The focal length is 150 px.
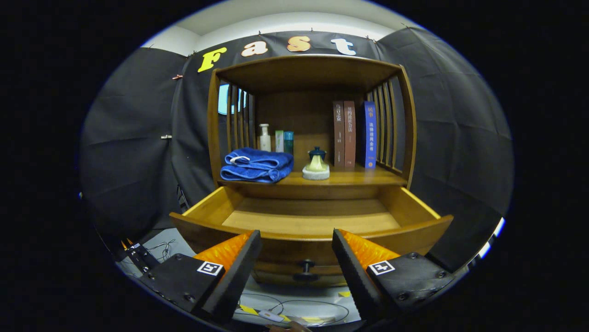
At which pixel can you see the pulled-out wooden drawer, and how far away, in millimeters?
(313,221), 381 millimeters

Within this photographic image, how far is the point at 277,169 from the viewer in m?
0.391

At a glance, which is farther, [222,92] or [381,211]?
[222,92]

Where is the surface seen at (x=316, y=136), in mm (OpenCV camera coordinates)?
(85, -189, 669)

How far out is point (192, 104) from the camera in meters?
0.911

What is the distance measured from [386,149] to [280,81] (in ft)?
1.587

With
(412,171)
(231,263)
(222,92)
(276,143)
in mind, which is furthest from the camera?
(222,92)

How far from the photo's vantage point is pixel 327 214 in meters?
0.411

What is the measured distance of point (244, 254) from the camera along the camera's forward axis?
0.089 m

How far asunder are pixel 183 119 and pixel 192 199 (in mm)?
831

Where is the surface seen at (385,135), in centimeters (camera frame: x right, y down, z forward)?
(32.8, -15.6, 48.1)

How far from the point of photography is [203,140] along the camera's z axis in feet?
3.334

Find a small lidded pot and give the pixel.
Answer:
(317, 152)

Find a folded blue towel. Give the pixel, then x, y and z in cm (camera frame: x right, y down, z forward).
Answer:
(256, 165), at (-10.5, -2.0, 37.9)

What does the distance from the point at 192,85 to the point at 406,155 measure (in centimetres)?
160.0

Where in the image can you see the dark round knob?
[305,266]

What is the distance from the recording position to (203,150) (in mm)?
1050

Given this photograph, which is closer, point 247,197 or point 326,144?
point 247,197

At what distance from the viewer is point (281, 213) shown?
1.386 feet

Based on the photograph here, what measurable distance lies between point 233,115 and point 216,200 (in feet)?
1.108

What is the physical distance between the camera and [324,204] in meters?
0.473
